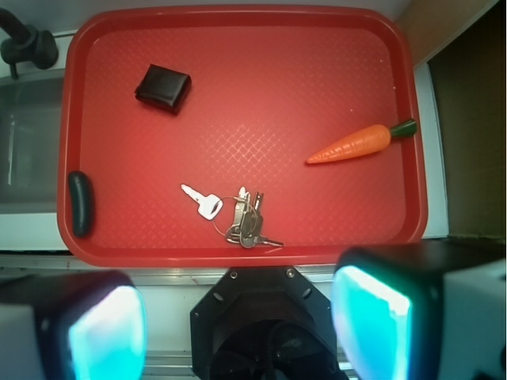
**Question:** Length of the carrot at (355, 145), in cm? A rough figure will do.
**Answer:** 13 cm

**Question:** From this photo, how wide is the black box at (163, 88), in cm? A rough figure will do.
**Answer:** 5 cm

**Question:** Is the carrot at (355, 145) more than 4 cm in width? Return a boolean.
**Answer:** false

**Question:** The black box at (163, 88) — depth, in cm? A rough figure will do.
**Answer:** 28 cm

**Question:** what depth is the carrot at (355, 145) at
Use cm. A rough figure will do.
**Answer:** 28 cm

